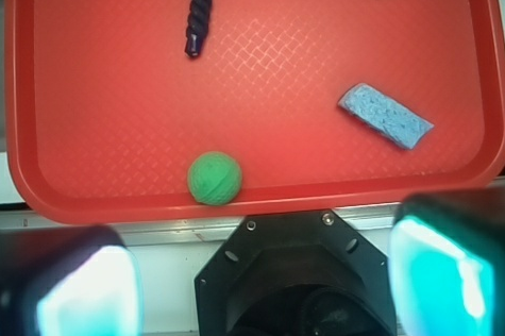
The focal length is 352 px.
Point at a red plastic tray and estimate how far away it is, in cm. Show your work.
Pixel: (41, 181)
Endpoints: (4, 49), (500, 20)
Size in the image = sqrt((500 - 4)^2 + (49 - 20)^2) = 497 px
True size: about 41.0 cm
Distance from the camera = focal length * true size / size in the image = 352 * 41.0 / 497 = 29.0 cm
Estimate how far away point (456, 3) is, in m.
0.301
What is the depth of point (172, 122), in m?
0.283
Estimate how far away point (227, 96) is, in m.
0.286
